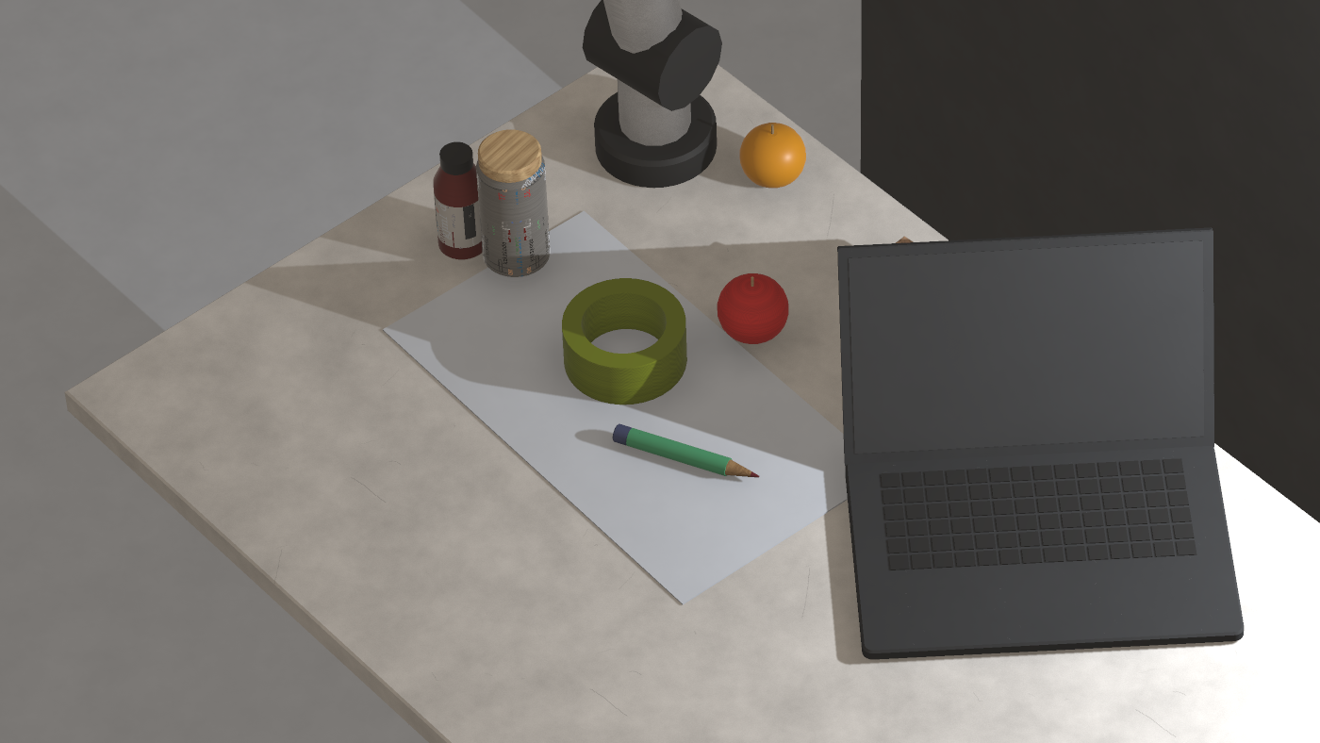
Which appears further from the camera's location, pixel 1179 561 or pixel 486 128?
pixel 486 128

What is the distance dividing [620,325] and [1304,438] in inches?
28.32

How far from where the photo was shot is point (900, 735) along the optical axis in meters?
4.023

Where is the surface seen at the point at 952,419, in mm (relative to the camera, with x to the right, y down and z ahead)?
(255, 42, 4204)

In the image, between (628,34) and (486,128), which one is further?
(486,128)

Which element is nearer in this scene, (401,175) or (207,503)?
(207,503)

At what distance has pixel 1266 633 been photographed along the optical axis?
4.089 meters

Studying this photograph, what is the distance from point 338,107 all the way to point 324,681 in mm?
848

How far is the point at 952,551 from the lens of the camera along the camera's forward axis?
13.595 ft

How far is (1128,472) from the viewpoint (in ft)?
13.775

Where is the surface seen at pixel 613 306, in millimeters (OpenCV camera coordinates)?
(-42, -58, 4328)

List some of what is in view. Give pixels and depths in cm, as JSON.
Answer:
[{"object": "marker", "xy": [679, 452], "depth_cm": 422.7}, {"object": "bottle", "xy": [457, 203], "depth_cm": 436.6}]

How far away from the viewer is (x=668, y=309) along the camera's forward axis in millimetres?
4300

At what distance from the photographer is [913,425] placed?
165.55 inches

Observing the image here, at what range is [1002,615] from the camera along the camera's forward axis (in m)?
4.093

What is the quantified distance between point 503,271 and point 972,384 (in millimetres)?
469

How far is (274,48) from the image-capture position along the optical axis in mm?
5565

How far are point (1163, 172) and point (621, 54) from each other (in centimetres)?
55.9
